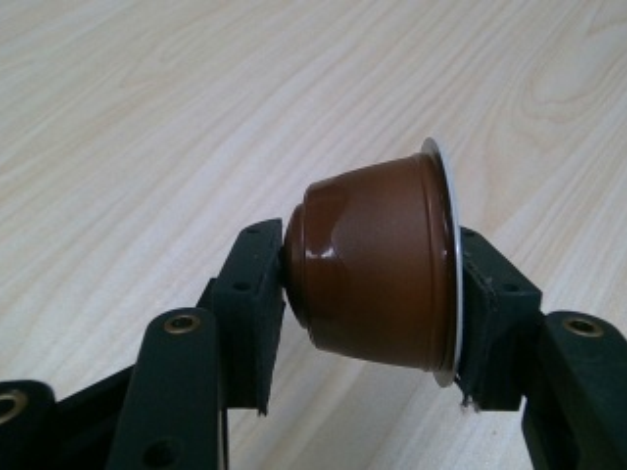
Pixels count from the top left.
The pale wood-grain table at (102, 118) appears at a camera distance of 21.3 cm.
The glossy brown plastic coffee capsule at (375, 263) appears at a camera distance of 8.4 cm.
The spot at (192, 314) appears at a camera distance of 7.5 cm.
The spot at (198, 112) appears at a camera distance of 21.6 cm.
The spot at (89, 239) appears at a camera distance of 18.2 cm.
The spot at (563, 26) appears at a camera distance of 25.5 cm.
